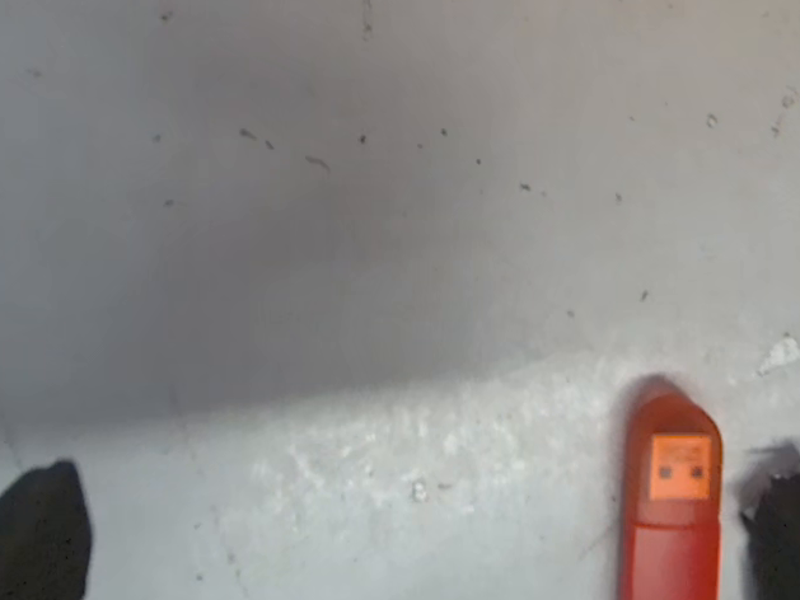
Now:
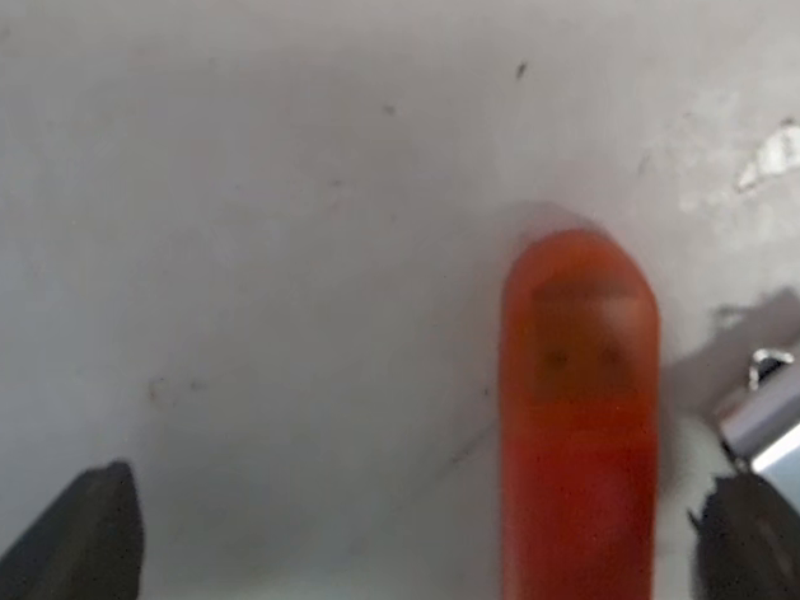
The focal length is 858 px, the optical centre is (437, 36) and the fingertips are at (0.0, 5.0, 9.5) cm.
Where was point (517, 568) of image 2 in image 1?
out of view
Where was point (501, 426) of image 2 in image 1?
[623, 521]
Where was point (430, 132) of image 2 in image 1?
[592, 328]
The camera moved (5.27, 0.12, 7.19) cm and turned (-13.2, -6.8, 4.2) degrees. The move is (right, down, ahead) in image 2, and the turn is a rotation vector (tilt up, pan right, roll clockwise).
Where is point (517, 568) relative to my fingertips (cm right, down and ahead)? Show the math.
In image 1: out of view, so can't triangulate
Depth ~ 9.5 cm
Right of the camera ~ 0.9 cm
Down from the camera ~ 5.5 cm
Offset = (right, down, depth) - fingertips = (0.9, 5.5, 9.5) - (0.0, 5.0, 9.5) = (0.9, 0.5, 0.0) cm
Between the fingers? yes
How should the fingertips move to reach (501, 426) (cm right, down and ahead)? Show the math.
In image 1: (623, 521)
Lens distortion: small
Without the rotation = (623, 521) rotated by (13.2, 6.8, -4.2) degrees = (737, 281)
Parallax in x = 737 - 501 = 236 px
Pixels from centre = 737 - 437 = 300 px
Depth = (focal length * move right - pixels from centre * move ahead) / parallax = (858 * 5.27 - 300 * 7.19) / 236 = (4521.66 - 2157) / 236 = 2364.66 / 236 = 10.0 cm
Right of the camera ~ 0.7 cm
Down from the camera ~ 4.3 cm
Offset = (right, down, depth) - fingertips = (0.7, 4.3, 10.0) - (0.0, 5.0, 9.5) = (0.7, -0.7, 0.5) cm
Between the fingers? maybe
